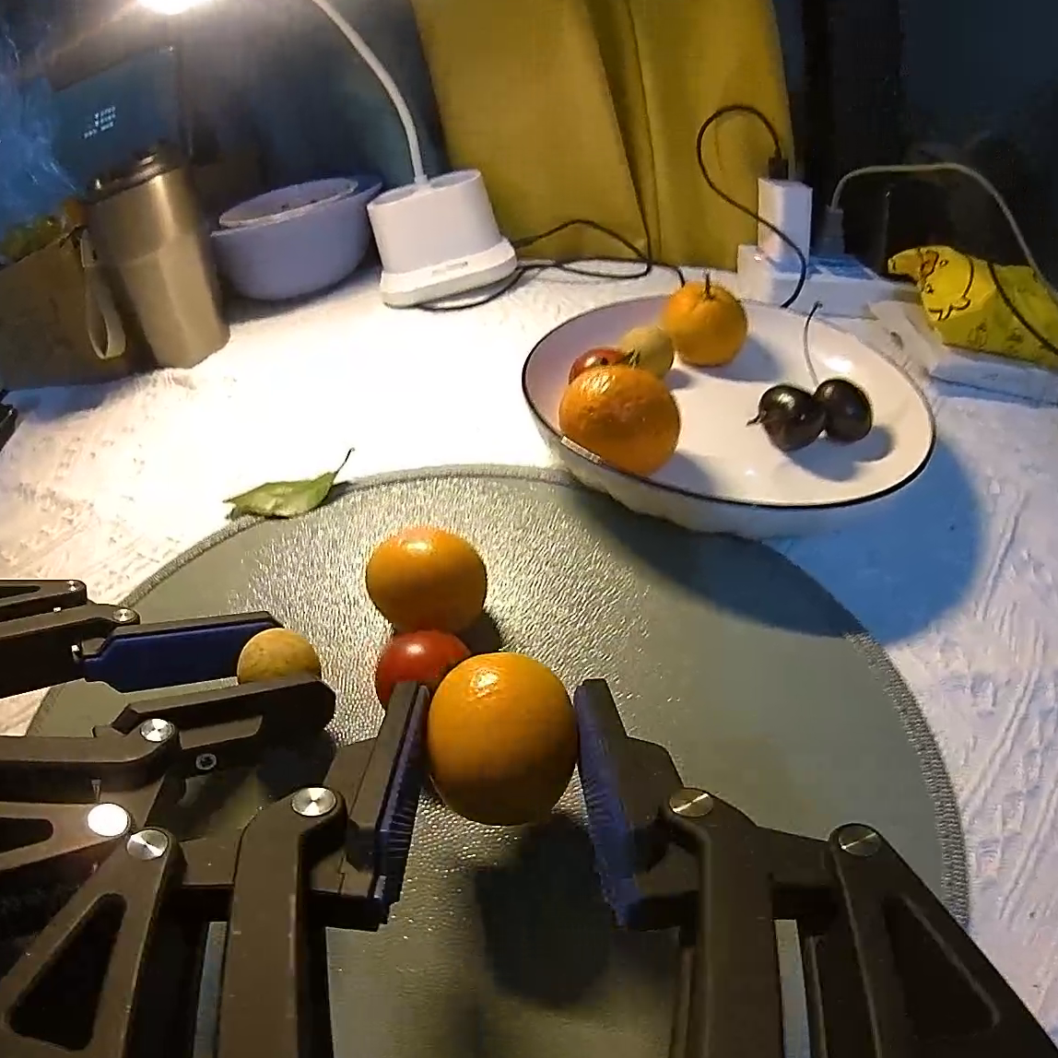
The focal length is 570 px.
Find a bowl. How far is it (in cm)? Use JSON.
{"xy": [294, 240], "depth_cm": 35.4}
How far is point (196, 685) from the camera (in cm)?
15.8
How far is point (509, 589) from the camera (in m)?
0.183
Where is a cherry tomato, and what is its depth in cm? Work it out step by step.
Pixel: (422, 657)
Edges: (375, 675), (467, 648)
Apparent span = √((467 - 375)² + (675 - 648)²) = 96 px
Actual span ≈ 2.5 cm
Depth = focal length · actual span / apparent span = 570 · 2.5 / 96 = 14.8 cm
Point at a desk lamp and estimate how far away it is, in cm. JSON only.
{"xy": [438, 232], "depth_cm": 37.1}
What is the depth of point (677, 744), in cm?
13.8
